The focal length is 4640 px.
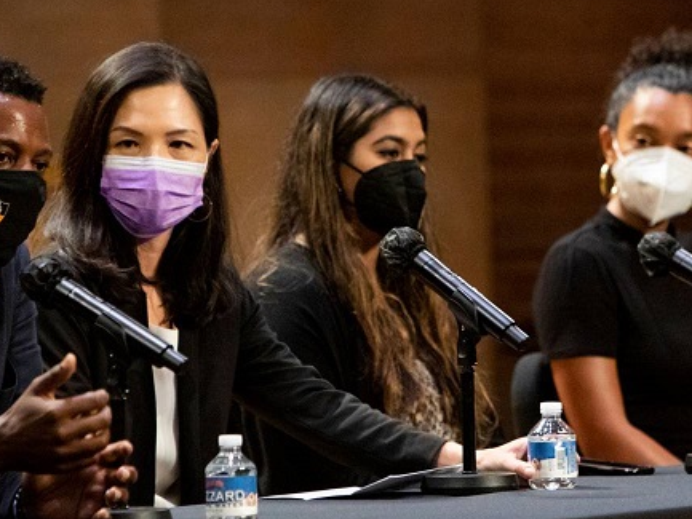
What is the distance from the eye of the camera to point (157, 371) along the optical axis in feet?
25.9

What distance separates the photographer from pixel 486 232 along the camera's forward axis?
521 inches

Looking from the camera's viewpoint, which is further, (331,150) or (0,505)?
(331,150)

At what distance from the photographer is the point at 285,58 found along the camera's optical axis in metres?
12.7

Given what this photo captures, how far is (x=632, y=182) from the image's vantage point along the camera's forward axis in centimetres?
987

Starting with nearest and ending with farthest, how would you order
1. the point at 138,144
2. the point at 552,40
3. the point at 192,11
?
the point at 138,144 < the point at 192,11 < the point at 552,40

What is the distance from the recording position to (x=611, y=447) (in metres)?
9.49

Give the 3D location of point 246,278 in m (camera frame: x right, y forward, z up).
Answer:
(-0.19, 9.06, -0.04)

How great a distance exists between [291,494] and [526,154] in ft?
21.2

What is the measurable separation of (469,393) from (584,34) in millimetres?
7629

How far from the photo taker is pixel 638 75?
10.2 metres

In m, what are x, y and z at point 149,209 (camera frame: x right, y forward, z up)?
(-0.33, 7.75, 0.08)

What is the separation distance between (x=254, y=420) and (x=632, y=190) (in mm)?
1271

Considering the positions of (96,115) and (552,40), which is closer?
(96,115)

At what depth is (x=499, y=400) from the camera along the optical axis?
45.0 feet

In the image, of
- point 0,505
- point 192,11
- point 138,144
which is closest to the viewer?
point 0,505

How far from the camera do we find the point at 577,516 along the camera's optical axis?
6173 millimetres

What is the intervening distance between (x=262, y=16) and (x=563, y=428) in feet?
17.5

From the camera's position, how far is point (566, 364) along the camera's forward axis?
9.63m

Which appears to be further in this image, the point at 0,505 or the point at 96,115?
the point at 96,115

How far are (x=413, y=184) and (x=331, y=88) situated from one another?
0.28 metres

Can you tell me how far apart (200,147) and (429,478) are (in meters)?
0.88

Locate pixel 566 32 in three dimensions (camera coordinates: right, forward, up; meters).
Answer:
(0.70, 14.68, 0.72)
